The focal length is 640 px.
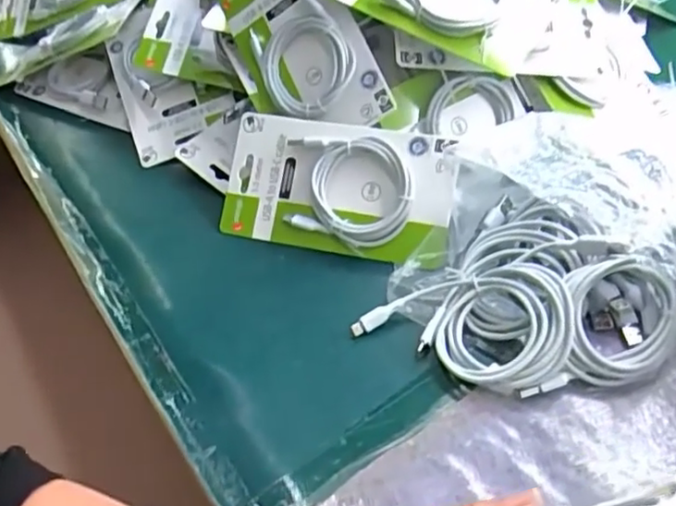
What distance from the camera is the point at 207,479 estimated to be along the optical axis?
370mm

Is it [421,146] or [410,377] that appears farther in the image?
[421,146]

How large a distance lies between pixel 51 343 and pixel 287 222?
1434 mm

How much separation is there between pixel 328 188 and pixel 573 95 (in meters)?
0.216

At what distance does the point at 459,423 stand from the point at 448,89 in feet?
0.868

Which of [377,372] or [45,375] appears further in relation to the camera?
[45,375]

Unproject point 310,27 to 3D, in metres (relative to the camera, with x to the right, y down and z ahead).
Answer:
(-0.022, -0.180, 0.508)

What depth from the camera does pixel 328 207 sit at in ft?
1.619

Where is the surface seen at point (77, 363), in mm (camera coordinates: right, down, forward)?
(-700, 297, 1728)

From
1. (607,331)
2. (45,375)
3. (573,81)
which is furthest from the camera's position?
(45,375)

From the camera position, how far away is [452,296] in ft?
1.434

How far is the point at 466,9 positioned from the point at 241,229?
242mm

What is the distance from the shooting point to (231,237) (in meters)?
0.518

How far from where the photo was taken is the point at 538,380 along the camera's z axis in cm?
38.9

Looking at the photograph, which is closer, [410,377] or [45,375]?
[410,377]

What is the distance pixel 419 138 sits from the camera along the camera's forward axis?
48.9cm

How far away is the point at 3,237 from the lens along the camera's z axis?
1.651 metres

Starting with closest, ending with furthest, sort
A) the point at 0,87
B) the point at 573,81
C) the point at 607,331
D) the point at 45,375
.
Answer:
1. the point at 607,331
2. the point at 573,81
3. the point at 0,87
4. the point at 45,375

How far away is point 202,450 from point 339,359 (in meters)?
0.106

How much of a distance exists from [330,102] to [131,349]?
9.45 inches

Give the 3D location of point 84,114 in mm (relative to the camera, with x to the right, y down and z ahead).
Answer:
(-259, -142, 656)

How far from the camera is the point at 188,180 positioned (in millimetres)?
563

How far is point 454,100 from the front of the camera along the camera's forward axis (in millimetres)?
518
